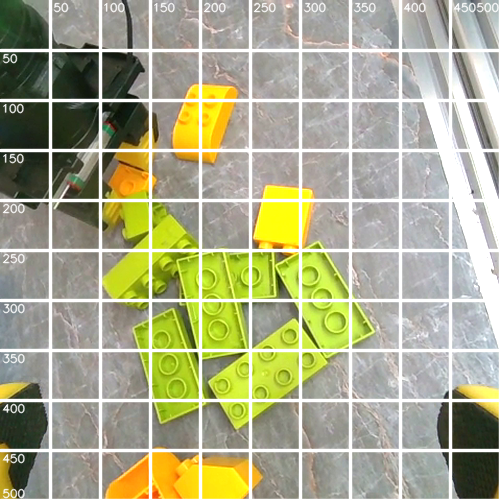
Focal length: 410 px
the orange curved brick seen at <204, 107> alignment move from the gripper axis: 3.0 cm to the left and 3.5 cm up.
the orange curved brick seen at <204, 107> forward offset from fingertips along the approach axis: 25.0 cm.
